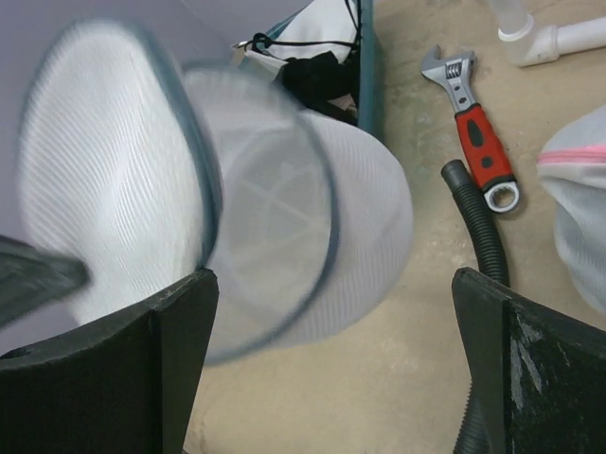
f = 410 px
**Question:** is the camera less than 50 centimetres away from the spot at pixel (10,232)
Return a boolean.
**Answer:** false

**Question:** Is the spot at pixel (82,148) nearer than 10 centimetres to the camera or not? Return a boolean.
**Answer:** false

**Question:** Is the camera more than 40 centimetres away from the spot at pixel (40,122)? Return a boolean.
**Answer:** false

